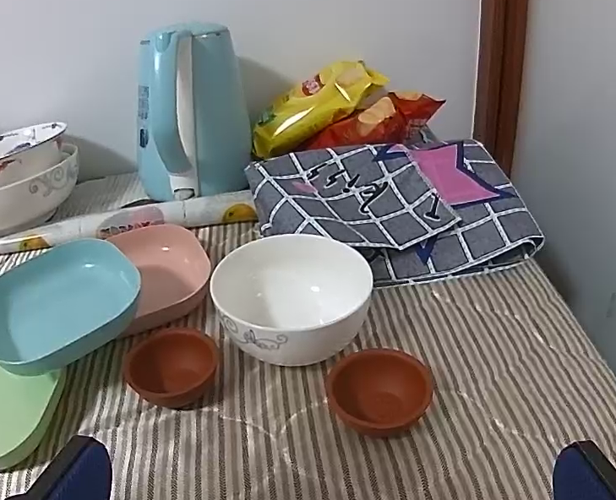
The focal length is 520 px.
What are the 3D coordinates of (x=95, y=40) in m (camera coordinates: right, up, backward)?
(-0.294, 0.293, -0.636)

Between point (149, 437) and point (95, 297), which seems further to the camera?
point (95, 297)

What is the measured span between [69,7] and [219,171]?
1.088 feet

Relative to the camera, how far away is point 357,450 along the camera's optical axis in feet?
1.078

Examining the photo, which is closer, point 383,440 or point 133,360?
point 383,440

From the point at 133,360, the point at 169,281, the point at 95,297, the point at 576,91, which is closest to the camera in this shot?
the point at 133,360

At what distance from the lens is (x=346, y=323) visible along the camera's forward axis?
0.360m

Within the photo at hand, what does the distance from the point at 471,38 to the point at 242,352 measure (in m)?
0.586

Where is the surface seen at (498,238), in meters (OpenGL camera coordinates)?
(0.184, 0.013, -0.481)

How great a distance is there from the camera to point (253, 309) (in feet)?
1.381

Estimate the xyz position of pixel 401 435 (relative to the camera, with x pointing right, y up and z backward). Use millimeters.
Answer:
(64, -127, -336)

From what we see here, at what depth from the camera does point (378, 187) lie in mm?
540

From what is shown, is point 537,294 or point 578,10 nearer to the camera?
point 537,294

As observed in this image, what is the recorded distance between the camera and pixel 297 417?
35.6 centimetres

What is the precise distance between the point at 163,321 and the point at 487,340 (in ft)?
0.899

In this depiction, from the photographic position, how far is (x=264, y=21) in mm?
666

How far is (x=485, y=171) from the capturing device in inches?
21.45

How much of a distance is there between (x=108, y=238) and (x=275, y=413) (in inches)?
10.71

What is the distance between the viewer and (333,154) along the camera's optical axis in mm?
556

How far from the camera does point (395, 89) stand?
2.435 ft

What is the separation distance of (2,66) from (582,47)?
0.768 meters

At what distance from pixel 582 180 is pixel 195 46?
0.485 metres

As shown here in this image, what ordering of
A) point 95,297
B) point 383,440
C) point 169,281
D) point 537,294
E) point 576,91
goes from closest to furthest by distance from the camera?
point 383,440, point 95,297, point 537,294, point 169,281, point 576,91
